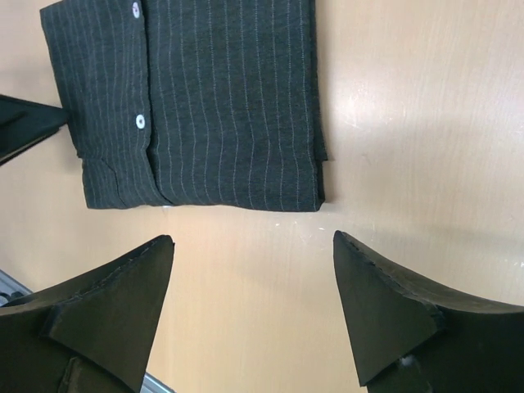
The distance from the fingertips to the fabric near x=217, y=75 is 13.9 cm.
The arm's lateral step to align the jaws with the pale button near x=141, y=122 is 9.5 cm left.
From where the picture was taken, the pale button near x=141, y=122 is about 26.7 cm away.
